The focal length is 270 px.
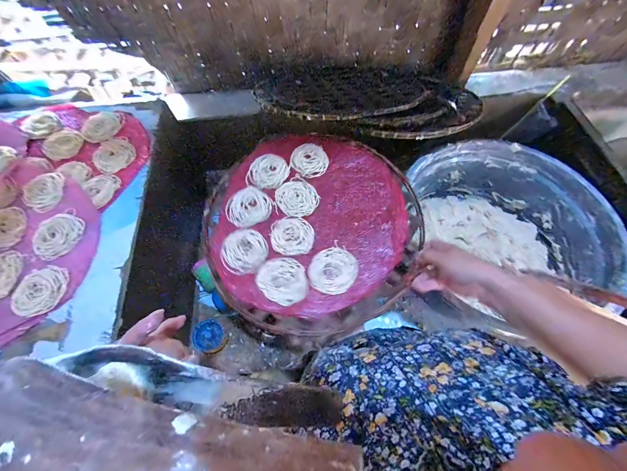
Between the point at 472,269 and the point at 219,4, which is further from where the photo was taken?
the point at 219,4

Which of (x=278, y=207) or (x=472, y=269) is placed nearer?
(x=472, y=269)

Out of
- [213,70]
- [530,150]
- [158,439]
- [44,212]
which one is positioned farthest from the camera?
[213,70]

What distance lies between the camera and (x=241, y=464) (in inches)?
4.54

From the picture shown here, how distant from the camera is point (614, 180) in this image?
59.5cm

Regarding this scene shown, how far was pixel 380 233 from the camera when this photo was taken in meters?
0.46

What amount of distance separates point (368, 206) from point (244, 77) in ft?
1.85

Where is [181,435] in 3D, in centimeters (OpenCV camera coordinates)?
(-5.9, 8.9, 11.9)

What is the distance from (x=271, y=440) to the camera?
122 mm

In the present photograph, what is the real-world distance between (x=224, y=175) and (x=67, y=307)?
0.33 m

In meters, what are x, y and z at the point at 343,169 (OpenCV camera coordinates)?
(0.059, -0.129, 0.521)

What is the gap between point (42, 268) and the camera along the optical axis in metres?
0.41

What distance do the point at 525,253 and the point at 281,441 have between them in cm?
63.3

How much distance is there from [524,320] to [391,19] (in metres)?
0.72

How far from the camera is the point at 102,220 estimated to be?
44.7 centimetres

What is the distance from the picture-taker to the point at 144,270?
0.43m

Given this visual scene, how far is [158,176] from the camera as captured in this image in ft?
1.60

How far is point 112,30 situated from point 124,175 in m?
0.43

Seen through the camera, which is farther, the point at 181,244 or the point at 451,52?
the point at 451,52

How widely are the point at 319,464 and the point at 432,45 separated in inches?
34.59

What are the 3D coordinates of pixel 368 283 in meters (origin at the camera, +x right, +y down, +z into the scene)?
(0.089, 0.076, 0.425)

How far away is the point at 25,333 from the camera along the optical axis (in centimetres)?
37.9

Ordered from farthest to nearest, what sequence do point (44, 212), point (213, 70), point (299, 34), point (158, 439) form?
point (213, 70), point (299, 34), point (44, 212), point (158, 439)
